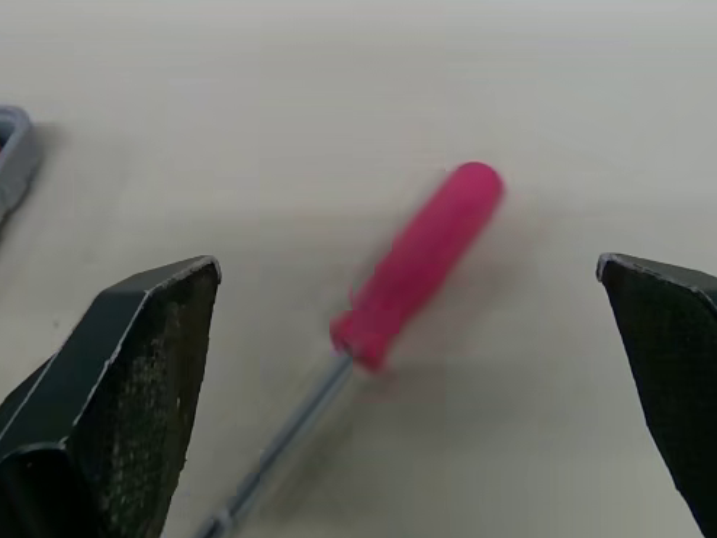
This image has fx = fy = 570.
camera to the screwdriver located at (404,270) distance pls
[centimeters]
17.9 cm
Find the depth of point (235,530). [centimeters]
14.1 cm
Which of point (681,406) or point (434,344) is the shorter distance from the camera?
Point (681,406)
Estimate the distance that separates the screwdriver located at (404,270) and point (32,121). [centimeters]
17.4 cm
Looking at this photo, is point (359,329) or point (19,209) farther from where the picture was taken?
Point (19,209)
